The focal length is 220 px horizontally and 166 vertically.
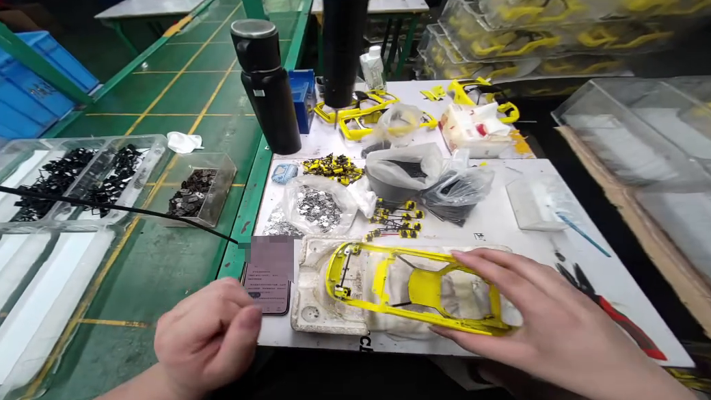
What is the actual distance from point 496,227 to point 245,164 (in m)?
0.560

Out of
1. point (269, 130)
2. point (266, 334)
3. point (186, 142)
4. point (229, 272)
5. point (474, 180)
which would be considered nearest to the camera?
point (266, 334)

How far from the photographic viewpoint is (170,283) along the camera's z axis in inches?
12.21

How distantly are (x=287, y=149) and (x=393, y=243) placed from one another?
0.369 m

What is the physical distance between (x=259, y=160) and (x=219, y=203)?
0.176 m

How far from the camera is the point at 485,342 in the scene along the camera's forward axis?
0.675ft

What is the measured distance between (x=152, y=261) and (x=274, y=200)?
272 mm

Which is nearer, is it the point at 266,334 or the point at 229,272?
the point at 266,334

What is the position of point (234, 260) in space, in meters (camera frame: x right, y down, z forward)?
(-0.211, 0.141, 0.336)

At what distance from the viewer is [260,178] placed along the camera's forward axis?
0.470 m

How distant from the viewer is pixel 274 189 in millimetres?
437

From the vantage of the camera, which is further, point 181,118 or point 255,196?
point 181,118

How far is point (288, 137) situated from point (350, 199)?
24.9 cm

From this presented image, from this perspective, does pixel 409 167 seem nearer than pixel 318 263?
No

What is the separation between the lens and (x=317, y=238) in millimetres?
307

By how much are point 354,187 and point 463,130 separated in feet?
0.974

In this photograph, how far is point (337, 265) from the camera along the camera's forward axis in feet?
0.829

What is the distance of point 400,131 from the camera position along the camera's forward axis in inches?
22.43

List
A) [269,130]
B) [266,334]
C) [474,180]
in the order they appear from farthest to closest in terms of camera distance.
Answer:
[269,130], [474,180], [266,334]

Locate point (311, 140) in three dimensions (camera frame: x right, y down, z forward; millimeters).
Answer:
(-115, -201, 565)

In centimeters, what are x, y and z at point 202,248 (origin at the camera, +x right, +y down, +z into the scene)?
(-29.0, 12.2, 35.9)

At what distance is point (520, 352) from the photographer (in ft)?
0.637

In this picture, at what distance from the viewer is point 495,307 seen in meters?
0.264
